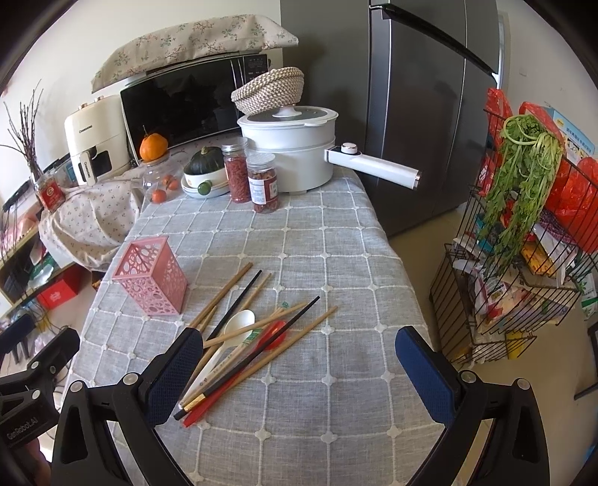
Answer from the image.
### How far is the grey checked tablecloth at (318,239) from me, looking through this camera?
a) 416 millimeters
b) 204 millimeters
a

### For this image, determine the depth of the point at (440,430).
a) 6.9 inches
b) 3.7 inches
a

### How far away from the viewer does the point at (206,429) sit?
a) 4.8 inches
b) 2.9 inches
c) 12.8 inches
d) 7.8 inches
d

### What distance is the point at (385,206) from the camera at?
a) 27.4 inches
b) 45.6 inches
a

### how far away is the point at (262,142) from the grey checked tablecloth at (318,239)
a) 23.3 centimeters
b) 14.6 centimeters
a

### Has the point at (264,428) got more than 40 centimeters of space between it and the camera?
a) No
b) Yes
a

